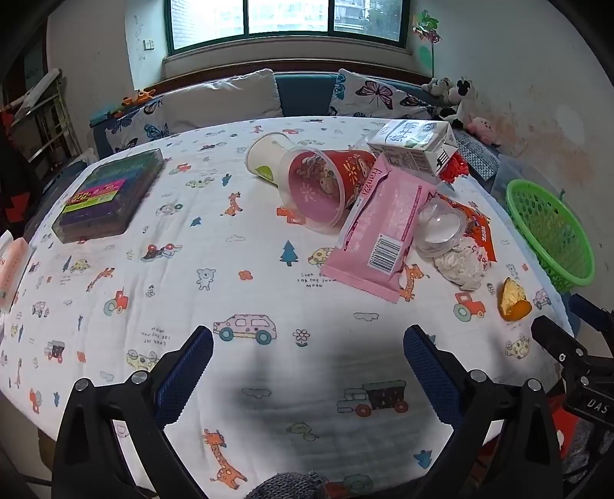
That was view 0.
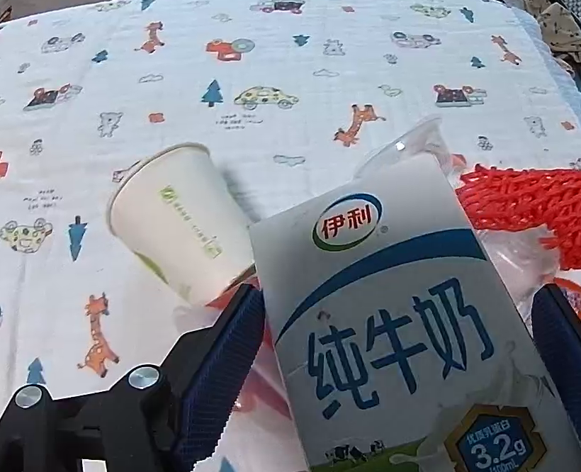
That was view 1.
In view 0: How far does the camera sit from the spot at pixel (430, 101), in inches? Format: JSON {"estimate_in": 41.7}
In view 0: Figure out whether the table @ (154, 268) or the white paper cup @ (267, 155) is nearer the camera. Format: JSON {"estimate": "table"}
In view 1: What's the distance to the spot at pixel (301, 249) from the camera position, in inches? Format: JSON {"estimate_in": 5.1}
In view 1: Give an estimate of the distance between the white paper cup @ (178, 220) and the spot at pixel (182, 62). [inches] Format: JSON {"estimate_in": 8.3}
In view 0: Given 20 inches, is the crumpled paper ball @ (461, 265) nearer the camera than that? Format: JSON {"estimate": true}
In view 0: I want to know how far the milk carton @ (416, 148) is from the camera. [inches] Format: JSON {"estimate_in": 8.6}
